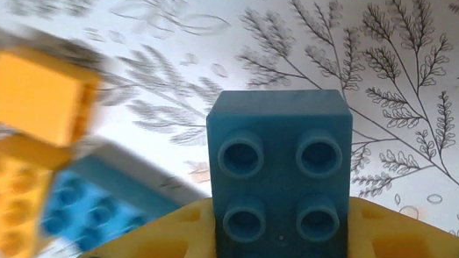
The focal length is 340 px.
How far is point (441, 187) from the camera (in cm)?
15.1
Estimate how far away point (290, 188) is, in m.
0.08
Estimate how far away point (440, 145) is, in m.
0.15
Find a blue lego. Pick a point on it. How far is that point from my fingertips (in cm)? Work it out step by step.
Where the fingertips would meet: pixel (279, 216), depth ≈ 9.3 cm
Blue lego: pixel (279, 143), depth ≈ 7.5 cm
Forward = object depth - fingertip depth = 7.5 - 9.3 = -1.8 cm
Right of the fingertips ≈ 0.0 cm
Down from the fingertips ≈ -2.3 cm
Straight-line distance = √(forward² + right² + down²) = √((-1.8)² + 0.0² + (-2.3)²) = 2.9 cm
